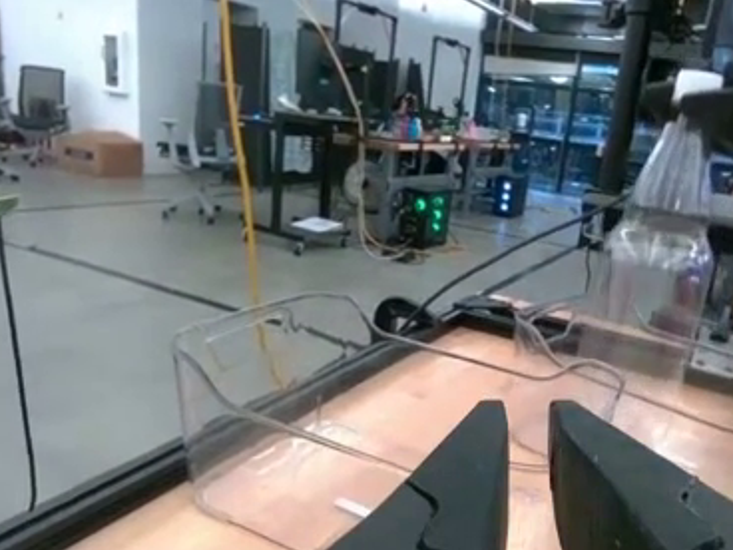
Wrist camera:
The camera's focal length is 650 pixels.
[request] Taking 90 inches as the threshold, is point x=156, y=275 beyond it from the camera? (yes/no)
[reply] Yes.
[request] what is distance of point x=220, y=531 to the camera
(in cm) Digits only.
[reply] 39.4
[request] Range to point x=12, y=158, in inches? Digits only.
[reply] 259.8
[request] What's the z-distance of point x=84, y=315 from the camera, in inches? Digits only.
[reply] 130.3
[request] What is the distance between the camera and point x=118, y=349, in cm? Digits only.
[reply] 292.9
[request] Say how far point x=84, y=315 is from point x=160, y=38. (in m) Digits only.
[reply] 4.014
